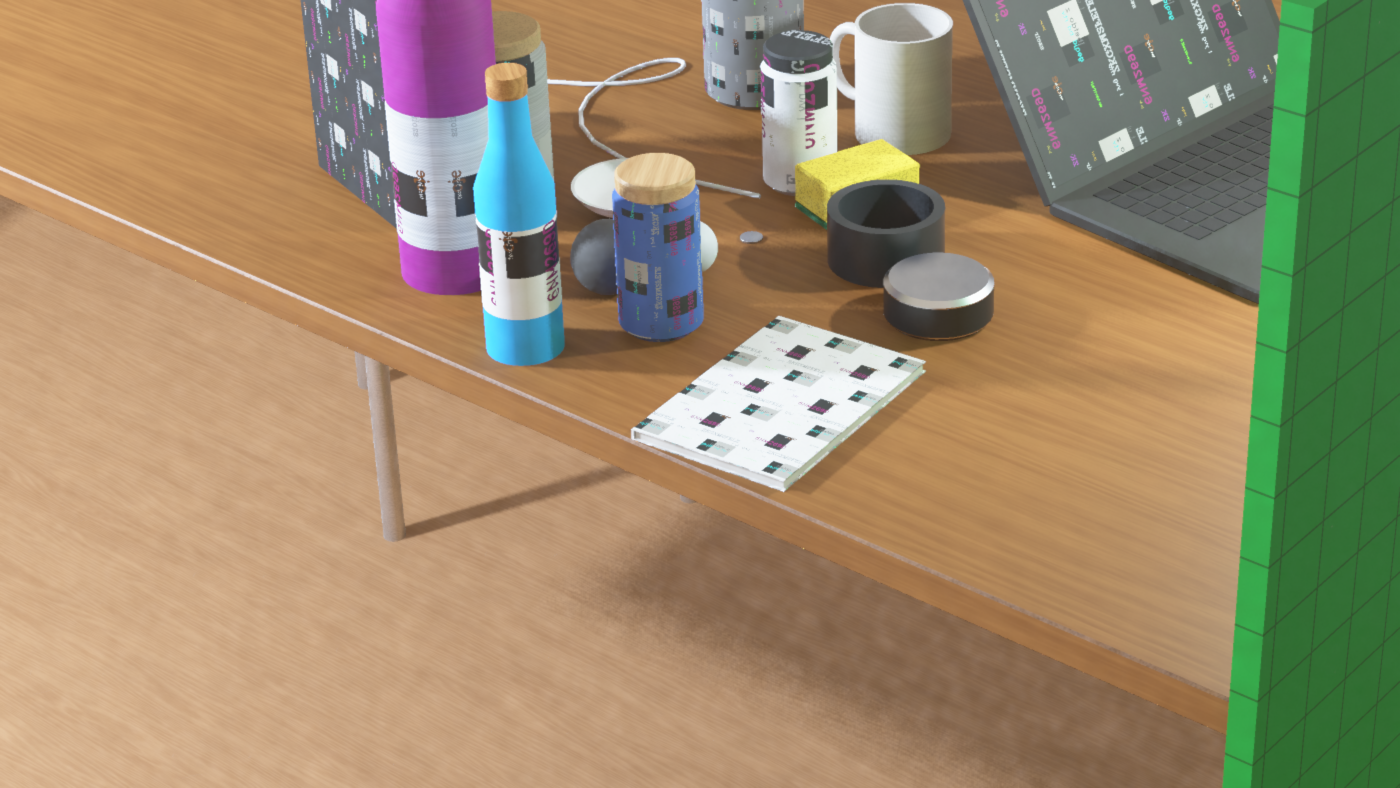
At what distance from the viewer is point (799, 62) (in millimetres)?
2396

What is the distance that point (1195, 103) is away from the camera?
2521 mm

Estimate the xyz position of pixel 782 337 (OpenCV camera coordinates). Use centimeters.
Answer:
(6.3, -4.3, 224.6)

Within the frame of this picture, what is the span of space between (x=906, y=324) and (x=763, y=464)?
218 millimetres

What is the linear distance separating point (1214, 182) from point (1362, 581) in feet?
2.001

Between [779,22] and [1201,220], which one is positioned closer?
[1201,220]

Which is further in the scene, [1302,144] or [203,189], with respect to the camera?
[203,189]

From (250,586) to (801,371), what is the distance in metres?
1.589

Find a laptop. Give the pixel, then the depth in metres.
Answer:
(1145, 121), 2.485 metres

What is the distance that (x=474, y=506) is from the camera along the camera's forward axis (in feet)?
12.386

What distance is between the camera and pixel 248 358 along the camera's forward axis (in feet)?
13.502

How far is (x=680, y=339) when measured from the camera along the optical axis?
2.266 m

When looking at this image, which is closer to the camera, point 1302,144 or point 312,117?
point 1302,144

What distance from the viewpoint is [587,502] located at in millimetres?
3775

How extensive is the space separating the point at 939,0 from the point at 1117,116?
0.378 metres

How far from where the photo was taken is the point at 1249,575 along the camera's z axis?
1789 mm

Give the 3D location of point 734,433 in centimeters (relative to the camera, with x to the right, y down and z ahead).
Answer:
(2.5, 2.8, 213.0)

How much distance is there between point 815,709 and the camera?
3.389 meters
